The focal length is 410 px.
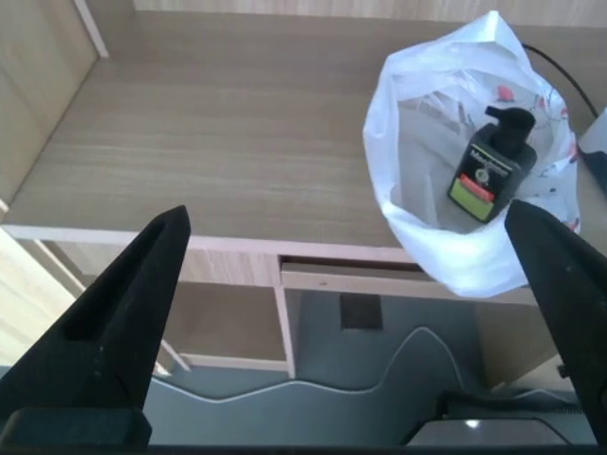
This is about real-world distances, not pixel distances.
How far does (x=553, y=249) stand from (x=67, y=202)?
0.52 metres

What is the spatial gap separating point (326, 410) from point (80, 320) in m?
1.03

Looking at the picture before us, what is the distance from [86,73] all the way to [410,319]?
36.91 inches

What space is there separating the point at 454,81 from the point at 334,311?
74.2 cm

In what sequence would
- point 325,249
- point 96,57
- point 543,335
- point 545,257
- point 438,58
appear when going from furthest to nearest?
1. point 543,335
2. point 96,57
3. point 438,58
4. point 325,249
5. point 545,257

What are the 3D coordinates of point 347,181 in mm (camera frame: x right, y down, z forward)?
(55, -56, 518)

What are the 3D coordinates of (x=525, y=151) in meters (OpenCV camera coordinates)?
(0.220, -0.075, 0.413)

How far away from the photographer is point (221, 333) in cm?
101.3

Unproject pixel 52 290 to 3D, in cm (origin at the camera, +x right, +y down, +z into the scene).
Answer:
(-38.1, 9.6, 63.9)

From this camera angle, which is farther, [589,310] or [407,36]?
[407,36]

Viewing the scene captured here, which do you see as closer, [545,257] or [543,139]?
[545,257]

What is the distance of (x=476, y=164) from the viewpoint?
0.44 metres

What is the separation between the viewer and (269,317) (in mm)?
1038

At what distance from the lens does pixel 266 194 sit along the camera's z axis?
0.51 meters

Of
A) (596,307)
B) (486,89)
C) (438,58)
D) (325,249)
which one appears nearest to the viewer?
(596,307)

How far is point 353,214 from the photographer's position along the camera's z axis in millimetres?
489

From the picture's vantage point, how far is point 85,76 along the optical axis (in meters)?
0.64

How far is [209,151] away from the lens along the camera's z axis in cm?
54.6

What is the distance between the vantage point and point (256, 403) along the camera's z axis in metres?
1.03

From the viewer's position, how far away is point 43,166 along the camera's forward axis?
53.3cm

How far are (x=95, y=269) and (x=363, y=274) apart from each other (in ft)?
1.24

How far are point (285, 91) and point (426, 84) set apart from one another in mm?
199

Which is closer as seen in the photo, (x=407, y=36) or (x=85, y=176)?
(x=85, y=176)
